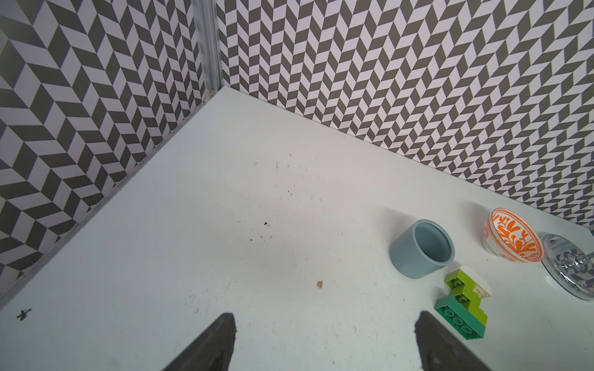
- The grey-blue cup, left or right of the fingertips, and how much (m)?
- Right: 0.161 meters
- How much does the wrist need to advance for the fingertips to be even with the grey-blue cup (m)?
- 0.186 meters
